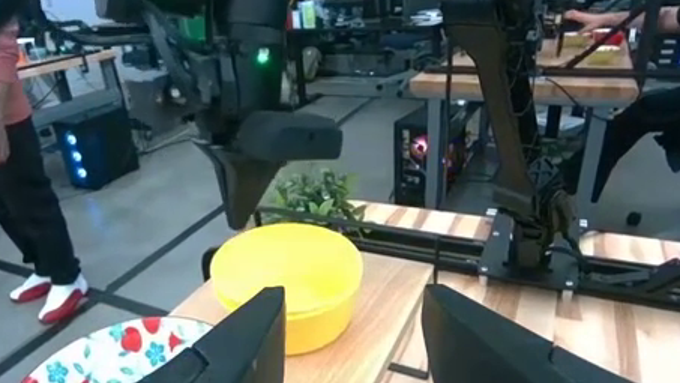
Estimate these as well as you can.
<question>move needed by the fingertips to reach the patterned bowl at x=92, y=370, gripper frame
(in centimeters) Roughly is fine. Write numbers in words.</question>
<answer>fourteen centimetres to the left, twelve centimetres down and fourteen centimetres forward</answer>
